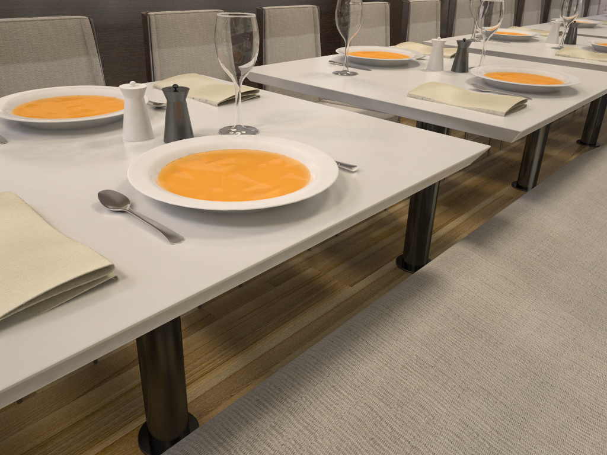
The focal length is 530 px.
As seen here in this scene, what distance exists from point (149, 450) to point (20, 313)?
35.1 inches

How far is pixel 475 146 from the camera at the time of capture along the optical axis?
105 cm

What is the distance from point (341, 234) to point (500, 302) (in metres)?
1.30

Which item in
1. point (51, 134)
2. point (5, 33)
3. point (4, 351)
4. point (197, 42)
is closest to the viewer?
point (4, 351)

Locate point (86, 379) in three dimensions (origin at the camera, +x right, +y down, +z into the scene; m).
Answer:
(-0.61, 0.49, 1.48)

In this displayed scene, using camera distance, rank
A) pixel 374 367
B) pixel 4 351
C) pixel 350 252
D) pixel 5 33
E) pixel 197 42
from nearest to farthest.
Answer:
pixel 4 351 < pixel 374 367 < pixel 5 33 < pixel 197 42 < pixel 350 252

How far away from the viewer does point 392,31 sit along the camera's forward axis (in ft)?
13.6

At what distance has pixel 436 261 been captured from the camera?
111 cm

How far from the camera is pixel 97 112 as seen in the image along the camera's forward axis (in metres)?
1.11

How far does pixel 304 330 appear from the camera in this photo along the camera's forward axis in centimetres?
170

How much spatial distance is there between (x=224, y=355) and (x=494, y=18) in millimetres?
1395

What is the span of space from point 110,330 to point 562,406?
0.72 m

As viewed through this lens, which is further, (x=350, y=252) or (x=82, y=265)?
(x=350, y=252)

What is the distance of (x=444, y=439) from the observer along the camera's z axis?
2.46 ft

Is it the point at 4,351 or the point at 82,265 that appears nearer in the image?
the point at 4,351

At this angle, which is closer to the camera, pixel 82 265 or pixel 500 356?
pixel 82 265

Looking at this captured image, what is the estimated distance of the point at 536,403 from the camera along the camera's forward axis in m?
0.84

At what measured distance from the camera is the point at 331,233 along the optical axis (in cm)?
74

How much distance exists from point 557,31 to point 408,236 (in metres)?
1.40

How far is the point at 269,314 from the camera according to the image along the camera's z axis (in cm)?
177

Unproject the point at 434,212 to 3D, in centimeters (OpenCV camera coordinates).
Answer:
(49, 3, 197)

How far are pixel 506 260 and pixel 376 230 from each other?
1.22m

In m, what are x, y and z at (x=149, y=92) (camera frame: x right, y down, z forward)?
(-0.41, -0.30, 1.38)
